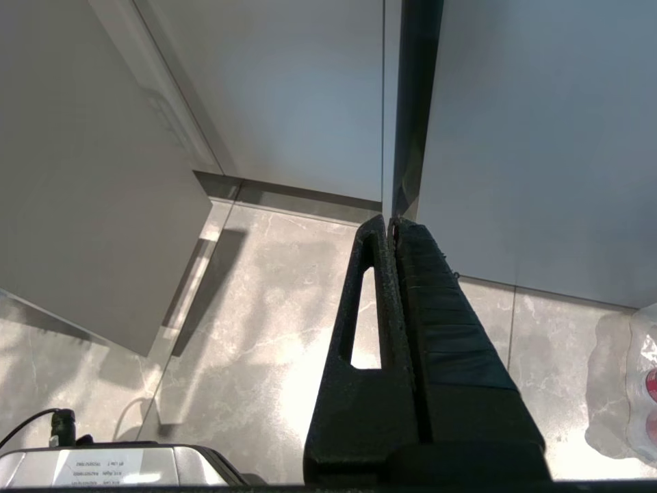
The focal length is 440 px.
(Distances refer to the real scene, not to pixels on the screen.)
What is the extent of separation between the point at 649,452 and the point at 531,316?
276 millimetres

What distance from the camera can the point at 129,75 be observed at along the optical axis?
579 millimetres

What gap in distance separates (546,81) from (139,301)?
2.038 feet

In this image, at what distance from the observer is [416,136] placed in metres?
0.552

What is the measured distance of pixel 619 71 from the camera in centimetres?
37.6

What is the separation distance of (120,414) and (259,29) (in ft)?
2.250

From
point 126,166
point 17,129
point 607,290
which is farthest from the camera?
point 607,290

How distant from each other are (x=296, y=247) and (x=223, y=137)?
25.8 cm

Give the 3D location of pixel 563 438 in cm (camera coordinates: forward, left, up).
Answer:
(70.9, -39.5, -32.2)

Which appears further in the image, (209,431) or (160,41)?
(209,431)

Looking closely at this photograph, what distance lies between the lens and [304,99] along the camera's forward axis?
0.633 metres

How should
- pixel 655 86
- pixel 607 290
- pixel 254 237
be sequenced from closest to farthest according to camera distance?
pixel 655 86
pixel 607 290
pixel 254 237

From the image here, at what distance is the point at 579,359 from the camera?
762 millimetres

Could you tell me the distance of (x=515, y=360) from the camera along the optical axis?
780mm

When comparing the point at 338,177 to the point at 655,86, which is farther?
the point at 338,177

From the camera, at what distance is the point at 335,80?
0.586 metres

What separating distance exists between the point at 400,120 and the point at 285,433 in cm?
54.9

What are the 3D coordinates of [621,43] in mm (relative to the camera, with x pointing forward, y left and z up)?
(354, -250, 173)

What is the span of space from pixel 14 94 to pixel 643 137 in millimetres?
627

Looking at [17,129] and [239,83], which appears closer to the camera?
[17,129]

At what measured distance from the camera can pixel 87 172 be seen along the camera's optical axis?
1.769ft

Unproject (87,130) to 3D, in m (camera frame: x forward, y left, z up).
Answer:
(0.528, 0.281, 0.136)

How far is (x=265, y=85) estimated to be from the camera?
0.629 meters
